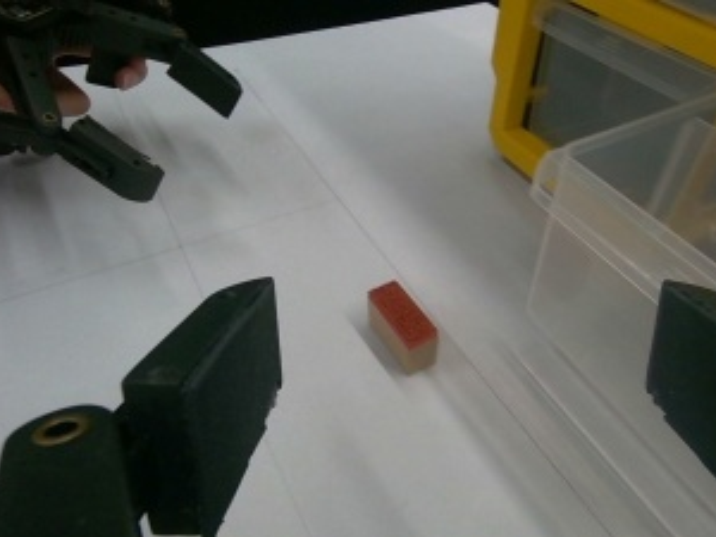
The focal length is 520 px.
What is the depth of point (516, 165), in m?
0.348
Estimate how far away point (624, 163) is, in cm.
19.1
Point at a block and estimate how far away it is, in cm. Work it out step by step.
Location: (402, 325)
Endpoints: (376, 290), (430, 363)
Span in pixels = √((430 − 376)² + (363 − 290)²) = 91 px
Real span ≈ 4.0 cm
Depth = focal length × real span ÷ span in pixels = 520 × 4.0 ÷ 91 = 22.9 cm
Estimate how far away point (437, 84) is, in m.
0.423
